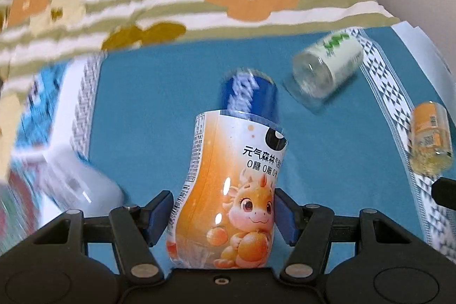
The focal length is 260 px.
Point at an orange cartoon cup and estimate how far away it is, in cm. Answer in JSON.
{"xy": [222, 216], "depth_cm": 12.1}
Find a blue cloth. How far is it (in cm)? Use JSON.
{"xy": [343, 162], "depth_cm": 28.1}
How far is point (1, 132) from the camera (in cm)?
49.7
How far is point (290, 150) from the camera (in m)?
0.288
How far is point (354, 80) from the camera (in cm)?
33.9
